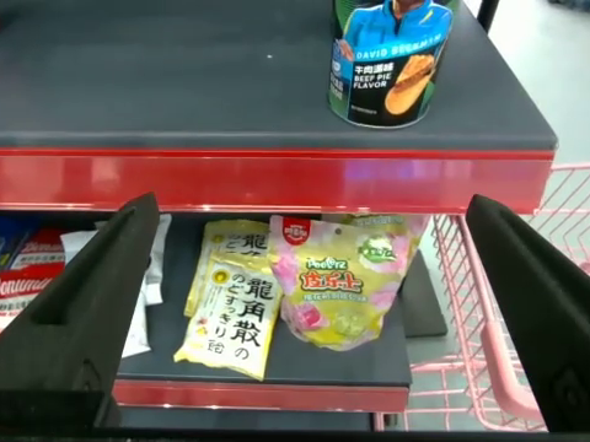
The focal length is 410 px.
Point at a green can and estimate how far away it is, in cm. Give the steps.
Position in the image: (391, 62)
Opposite edges: (330, 58), (438, 65)
Span in the image = √((438 - 330)² + (65 - 58)²) = 108 px
Real span ≈ 6.0 cm
Depth = focal length × real span / span in the image = 410 × 6.0 / 108 = 22.8 cm
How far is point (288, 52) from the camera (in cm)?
32.5
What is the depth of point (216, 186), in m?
0.249
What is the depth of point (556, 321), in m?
0.082
